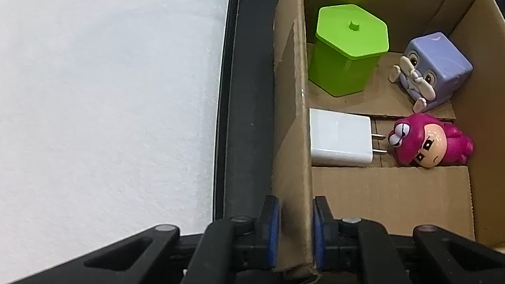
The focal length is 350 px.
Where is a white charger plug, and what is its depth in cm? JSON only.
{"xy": [340, 137], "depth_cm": 23.7}
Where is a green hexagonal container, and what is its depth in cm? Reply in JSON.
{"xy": [350, 38], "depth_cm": 23.7}
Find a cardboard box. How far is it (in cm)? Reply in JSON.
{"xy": [503, 200], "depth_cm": 20.9}
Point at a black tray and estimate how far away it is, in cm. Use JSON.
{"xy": [252, 116], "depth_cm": 26.6}
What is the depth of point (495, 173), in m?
0.22
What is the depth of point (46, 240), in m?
0.20
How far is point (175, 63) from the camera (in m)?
0.29
